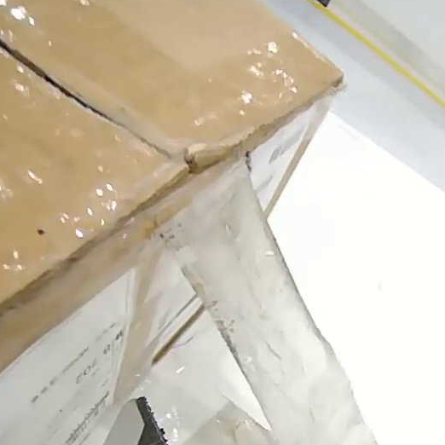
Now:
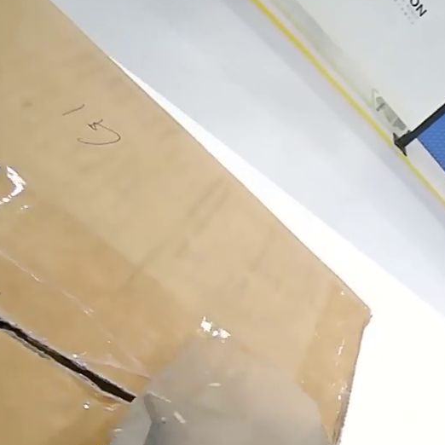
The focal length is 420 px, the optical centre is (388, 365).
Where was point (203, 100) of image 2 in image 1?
hidden
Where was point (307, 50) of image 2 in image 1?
[402, 64]
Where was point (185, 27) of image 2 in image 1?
hidden
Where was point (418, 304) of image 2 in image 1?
out of view
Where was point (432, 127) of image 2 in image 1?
out of view
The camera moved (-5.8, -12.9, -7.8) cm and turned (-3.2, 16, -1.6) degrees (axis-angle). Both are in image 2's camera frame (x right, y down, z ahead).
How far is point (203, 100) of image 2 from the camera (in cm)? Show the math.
Match in image 1: hidden, so can't triangulate
Depth: about 151.3 cm
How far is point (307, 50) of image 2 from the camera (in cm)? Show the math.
Match in image 1: (402, 64)
Lens distortion: too large to triangulate
Depth: about 237.5 cm
